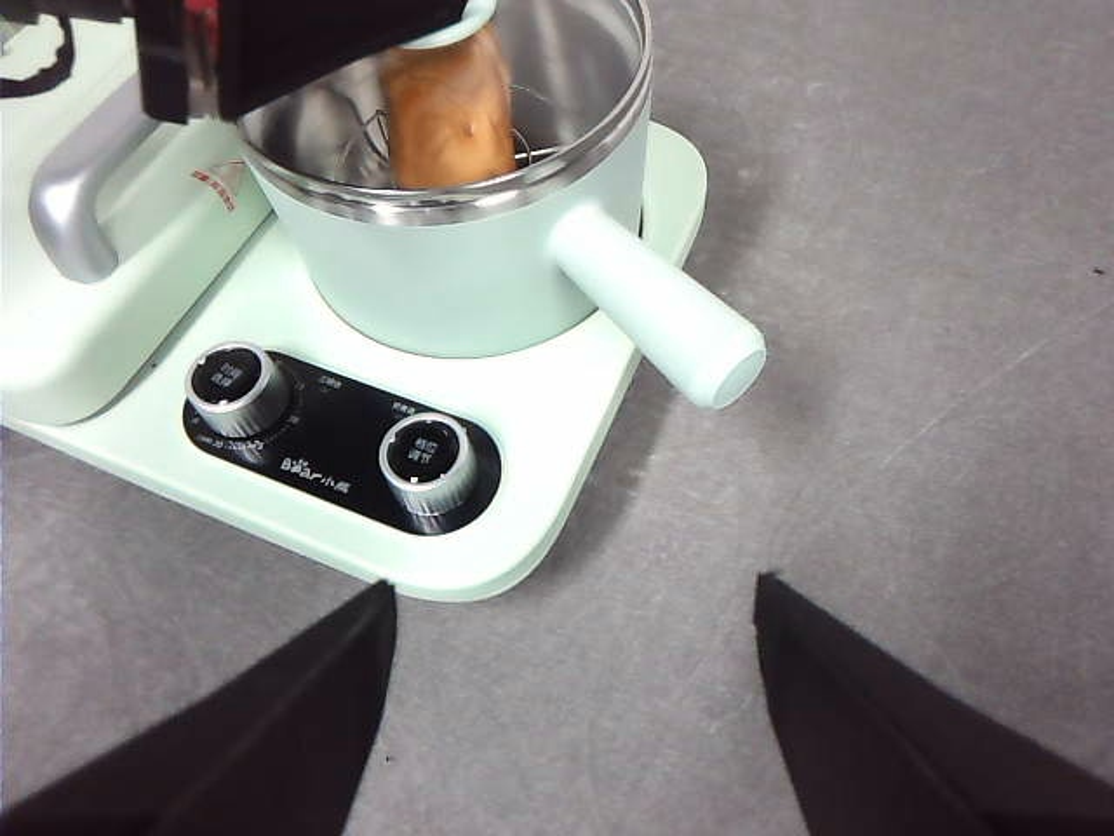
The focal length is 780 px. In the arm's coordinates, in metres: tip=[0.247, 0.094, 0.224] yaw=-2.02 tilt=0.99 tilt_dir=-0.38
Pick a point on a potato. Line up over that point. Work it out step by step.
Potato: pixel (448, 108)
Going straight down, the gripper lands at: (626, 817)
Error right in the picture ≈ -0.050 m
Error up in the picture ≈ 0.205 m
Picture right, in the arm's axes = (cos(yaw), sin(yaw)) = (cos(-2.02), sin(-2.02)) = (-0.434, -0.901)
Picture up, in the arm's axes = (-sin(yaw), cos(yaw)) = (0.901, -0.434)
Move = error right · picture right + error up · picture up = -0.050 · (-0.434, -0.901) + 0.205 · (0.901, -0.434) = (0.206, -0.044) m
Goal = tip + move = (0.247, 0.094) + (0.206, -0.044) = (0.453, 0.050) m
Length of the move = √(0.206² + (-0.044)²) = 0.211 m
Lined up before moving (within 0.02 m)? 0.211 ≥ 0.02, so no
